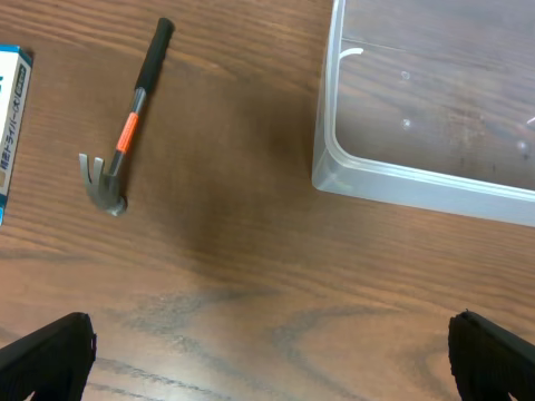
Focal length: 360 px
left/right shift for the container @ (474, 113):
20 centimeters to the right
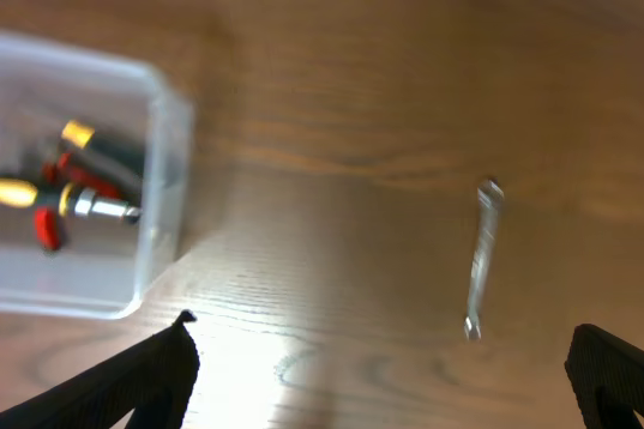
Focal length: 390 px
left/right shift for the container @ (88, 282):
28 centimeters to the left
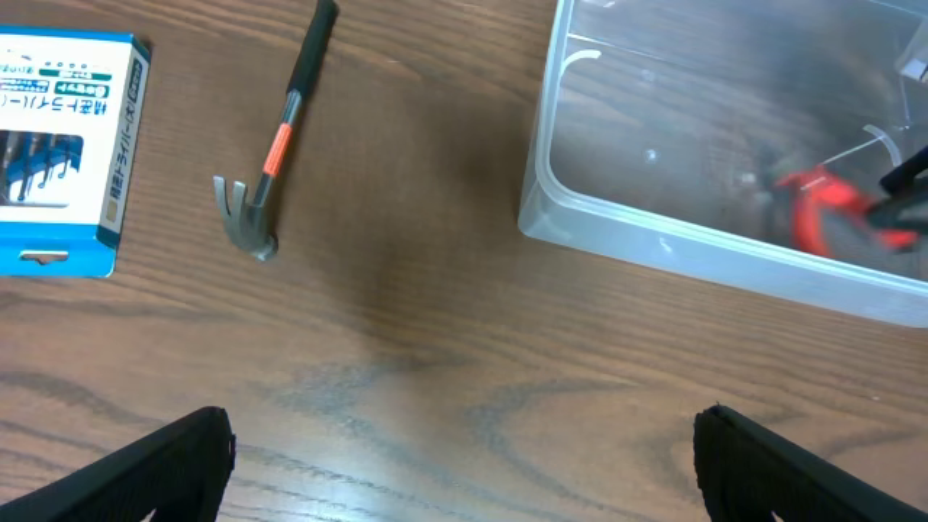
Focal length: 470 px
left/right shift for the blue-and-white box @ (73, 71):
23 centimeters to the left
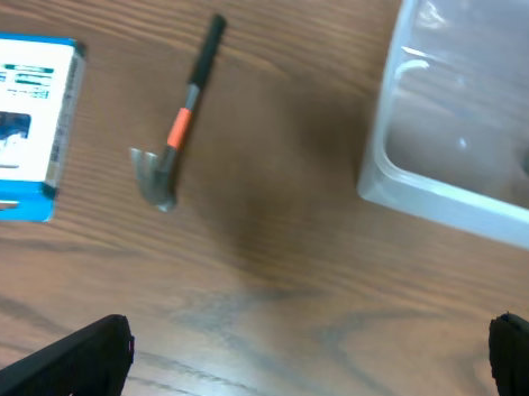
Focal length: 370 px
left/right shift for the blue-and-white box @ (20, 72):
23 centimeters to the left
